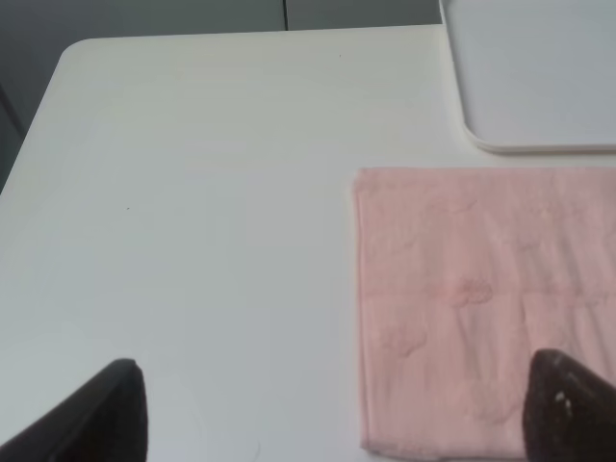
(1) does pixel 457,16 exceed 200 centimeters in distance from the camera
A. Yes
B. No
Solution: B. No
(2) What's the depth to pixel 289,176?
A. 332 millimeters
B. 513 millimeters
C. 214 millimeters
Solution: B. 513 millimeters
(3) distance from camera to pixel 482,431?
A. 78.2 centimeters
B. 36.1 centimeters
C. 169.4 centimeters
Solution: B. 36.1 centimeters
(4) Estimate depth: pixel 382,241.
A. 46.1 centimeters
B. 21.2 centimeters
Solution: A. 46.1 centimeters
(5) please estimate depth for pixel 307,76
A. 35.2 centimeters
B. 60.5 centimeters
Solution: B. 60.5 centimeters
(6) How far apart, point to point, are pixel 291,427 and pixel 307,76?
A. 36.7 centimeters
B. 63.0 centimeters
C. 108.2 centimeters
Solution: A. 36.7 centimeters
